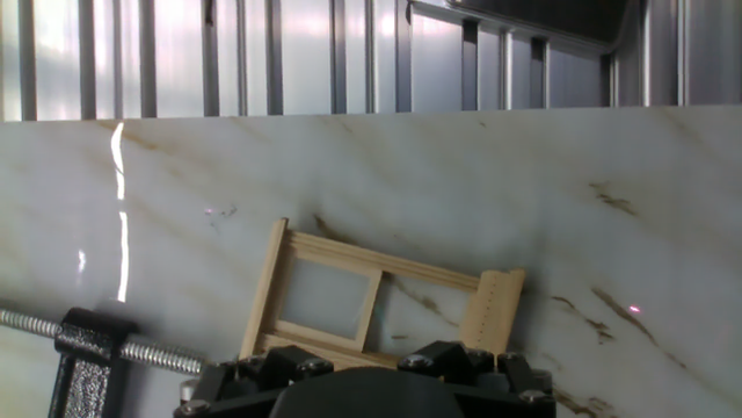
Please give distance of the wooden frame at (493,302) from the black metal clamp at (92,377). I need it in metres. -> Estimated: 0.242 meters.
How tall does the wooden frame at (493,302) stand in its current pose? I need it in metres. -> It stands 0.023 meters high.
